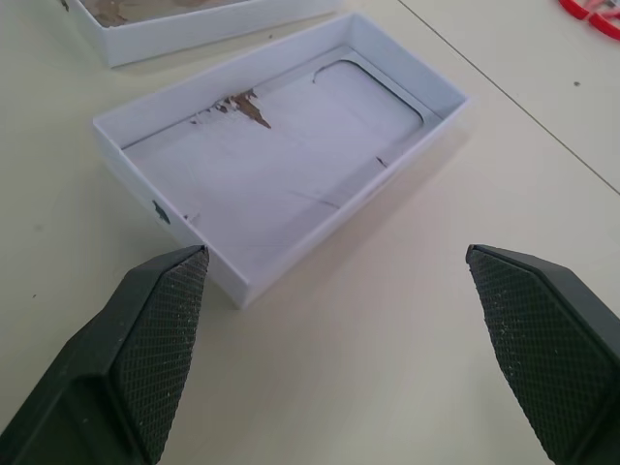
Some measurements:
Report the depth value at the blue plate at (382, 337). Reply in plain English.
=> I can't spot any blue plate.
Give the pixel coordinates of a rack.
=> I don't see any rack in this image.
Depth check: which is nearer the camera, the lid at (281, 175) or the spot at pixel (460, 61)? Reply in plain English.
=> Of the two, the lid at (281, 175) and the spot at pixel (460, 61), the one nearest the camera is the lid at (281, 175).
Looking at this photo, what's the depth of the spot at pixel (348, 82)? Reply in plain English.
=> The distance from the camera to the spot at pixel (348, 82) is 10.0 inches.
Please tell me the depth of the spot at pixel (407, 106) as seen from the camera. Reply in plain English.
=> Measured from the camera, the spot at pixel (407, 106) is 10.1 inches away.
